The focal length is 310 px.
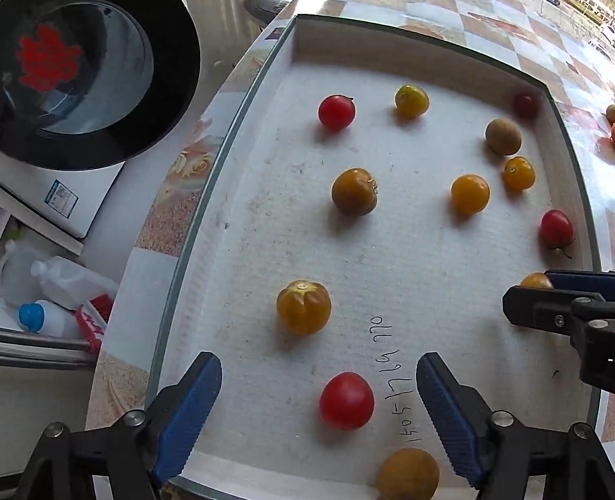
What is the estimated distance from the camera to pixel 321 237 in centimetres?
15.1

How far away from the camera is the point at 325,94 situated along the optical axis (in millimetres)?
189

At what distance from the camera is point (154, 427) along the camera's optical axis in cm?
6.5

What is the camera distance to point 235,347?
0.437ft

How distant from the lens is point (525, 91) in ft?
0.59

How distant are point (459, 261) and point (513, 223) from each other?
5.1 cm

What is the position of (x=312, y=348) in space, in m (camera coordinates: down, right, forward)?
(0.044, 0.002, 0.132)

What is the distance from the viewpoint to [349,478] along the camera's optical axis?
0.11 metres

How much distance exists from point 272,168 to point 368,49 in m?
0.13

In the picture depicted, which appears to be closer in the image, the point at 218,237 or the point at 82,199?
the point at 218,237

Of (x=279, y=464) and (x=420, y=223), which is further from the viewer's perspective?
(x=420, y=223)

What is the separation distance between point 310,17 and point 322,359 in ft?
0.75

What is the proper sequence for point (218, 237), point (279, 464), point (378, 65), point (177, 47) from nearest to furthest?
point (279, 464)
point (218, 237)
point (378, 65)
point (177, 47)

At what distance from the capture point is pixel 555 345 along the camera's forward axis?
0.13m

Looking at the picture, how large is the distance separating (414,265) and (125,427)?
13.7 cm

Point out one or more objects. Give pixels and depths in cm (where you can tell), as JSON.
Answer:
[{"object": "red tomato", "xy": [346, 400], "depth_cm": 10.7}, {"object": "washing machine", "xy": [66, 83]}, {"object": "ribbed yellow tomato", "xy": [304, 307], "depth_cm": 11.8}, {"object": "brown round fruit", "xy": [408, 478], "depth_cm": 8.9}]

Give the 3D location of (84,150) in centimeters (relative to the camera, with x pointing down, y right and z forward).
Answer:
(-23.3, -49.7, 52.6)

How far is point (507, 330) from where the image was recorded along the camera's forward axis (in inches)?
5.19
